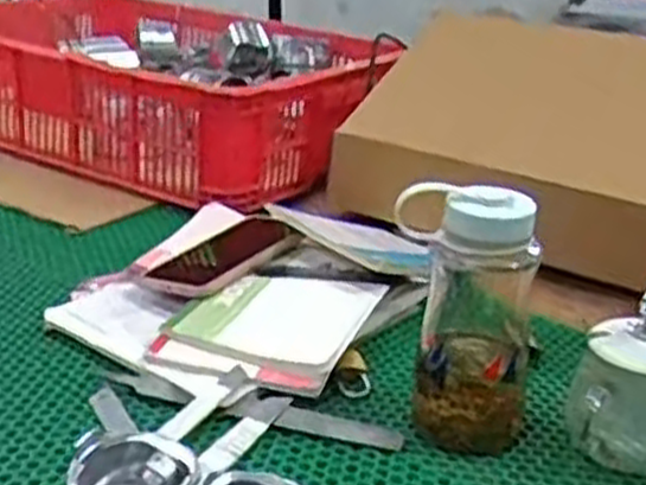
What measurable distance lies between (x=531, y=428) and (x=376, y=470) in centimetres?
13.3

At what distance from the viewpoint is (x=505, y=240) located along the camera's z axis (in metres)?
0.611

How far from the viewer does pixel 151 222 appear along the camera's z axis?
39.28 inches

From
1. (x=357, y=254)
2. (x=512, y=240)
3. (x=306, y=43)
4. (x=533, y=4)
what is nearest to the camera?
(x=512, y=240)

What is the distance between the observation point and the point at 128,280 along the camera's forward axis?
0.837 meters

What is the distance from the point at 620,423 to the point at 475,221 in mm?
165

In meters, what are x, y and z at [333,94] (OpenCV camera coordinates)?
(0.013, -0.174, 1.118)

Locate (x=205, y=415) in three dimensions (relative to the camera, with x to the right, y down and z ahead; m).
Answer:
(-0.083, 0.123, 0.673)

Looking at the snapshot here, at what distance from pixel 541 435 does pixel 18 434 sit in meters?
0.370

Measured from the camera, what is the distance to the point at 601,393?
0.618m

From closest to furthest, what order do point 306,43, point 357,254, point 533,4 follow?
1. point 357,254
2. point 306,43
3. point 533,4

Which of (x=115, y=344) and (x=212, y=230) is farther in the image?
(x=212, y=230)

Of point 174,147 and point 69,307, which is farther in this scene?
point 174,147

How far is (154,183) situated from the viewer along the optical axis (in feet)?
3.465

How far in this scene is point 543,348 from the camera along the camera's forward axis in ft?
2.586

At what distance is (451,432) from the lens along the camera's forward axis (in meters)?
0.656

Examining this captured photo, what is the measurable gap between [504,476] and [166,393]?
247 millimetres

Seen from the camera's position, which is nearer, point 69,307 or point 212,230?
point 69,307

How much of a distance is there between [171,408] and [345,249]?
220 millimetres

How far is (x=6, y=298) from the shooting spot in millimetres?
837

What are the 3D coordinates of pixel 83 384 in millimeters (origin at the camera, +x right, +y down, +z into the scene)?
(-178, 106, 703)

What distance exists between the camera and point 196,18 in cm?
141.0

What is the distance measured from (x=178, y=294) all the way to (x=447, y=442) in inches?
10.57
